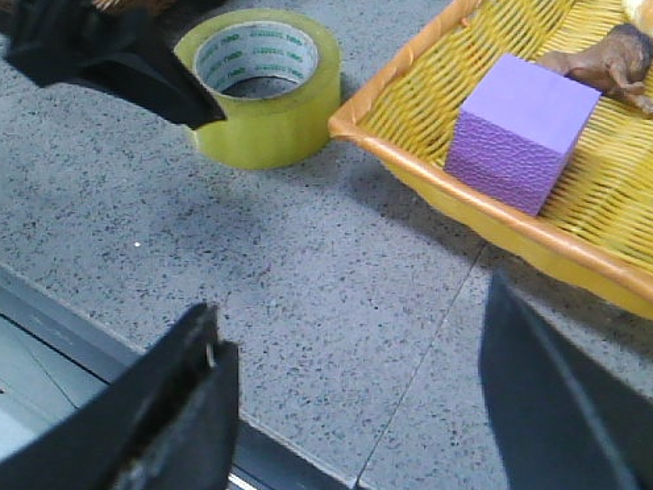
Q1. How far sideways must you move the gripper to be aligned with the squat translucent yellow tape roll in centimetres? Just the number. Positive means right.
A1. -6.3

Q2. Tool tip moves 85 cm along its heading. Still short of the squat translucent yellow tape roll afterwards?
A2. No

